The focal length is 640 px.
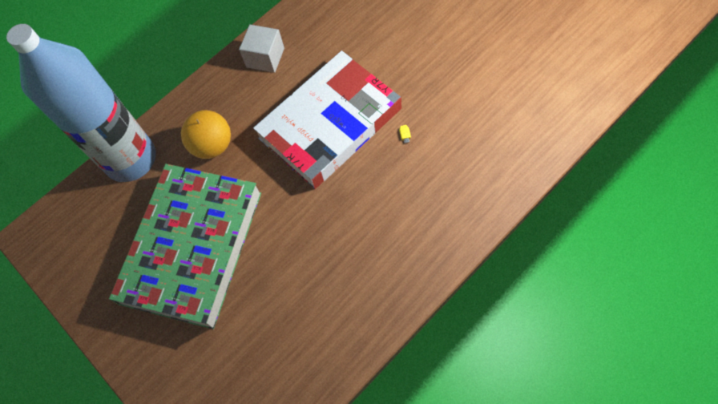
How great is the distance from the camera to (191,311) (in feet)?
2.874

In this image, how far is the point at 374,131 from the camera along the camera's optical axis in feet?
3.279

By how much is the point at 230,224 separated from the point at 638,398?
1073 mm

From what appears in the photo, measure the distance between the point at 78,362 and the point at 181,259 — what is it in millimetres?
887

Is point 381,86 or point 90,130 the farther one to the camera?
point 381,86

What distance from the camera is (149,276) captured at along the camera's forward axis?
90.1 centimetres

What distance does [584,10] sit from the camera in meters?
1.067

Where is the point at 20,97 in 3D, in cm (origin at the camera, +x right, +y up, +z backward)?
(-103.6, 32.0, -194.3)

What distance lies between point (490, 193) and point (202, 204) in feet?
1.408

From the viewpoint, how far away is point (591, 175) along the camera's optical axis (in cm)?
168.9

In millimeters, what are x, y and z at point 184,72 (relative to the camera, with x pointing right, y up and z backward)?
(-530, 393, -1931)

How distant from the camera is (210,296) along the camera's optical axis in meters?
0.883

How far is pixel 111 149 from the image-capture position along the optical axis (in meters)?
0.918

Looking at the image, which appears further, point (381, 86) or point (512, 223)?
point (381, 86)

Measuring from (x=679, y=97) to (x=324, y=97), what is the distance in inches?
47.91

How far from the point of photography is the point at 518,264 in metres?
1.609

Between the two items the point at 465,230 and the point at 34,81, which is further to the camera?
the point at 465,230
